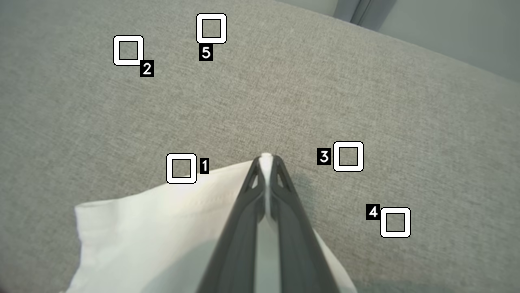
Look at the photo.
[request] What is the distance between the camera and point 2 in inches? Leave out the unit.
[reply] 5.6
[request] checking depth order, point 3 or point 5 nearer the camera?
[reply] point 3
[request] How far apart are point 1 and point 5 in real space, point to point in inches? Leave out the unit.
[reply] 4.3
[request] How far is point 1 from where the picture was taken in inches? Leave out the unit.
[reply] 4.6
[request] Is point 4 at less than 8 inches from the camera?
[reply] yes
